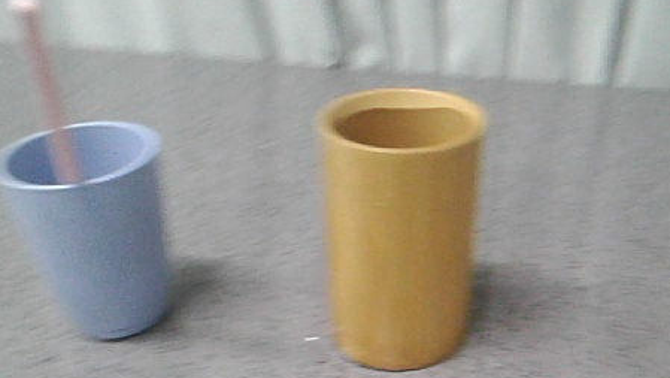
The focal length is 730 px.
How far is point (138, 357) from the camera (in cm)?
41.6
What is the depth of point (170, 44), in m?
0.829
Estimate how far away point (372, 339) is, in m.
0.393
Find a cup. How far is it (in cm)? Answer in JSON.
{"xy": [406, 287], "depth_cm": 37.1}
